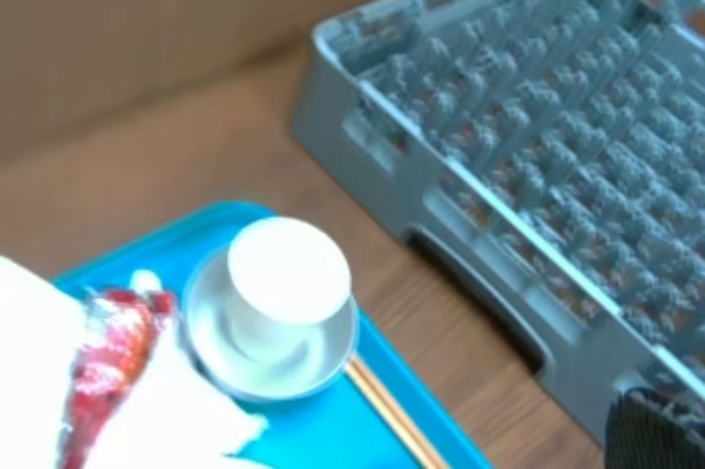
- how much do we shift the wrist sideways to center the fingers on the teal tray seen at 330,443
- right: 2.4 centimetres
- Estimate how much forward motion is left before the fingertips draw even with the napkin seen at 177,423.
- 24.6 centimetres
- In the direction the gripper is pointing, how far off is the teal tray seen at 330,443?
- 25.6 centimetres
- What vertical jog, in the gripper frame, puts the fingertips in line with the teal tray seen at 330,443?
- down: 29.1 centimetres
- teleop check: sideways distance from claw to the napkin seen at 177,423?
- left: 7.7 centimetres
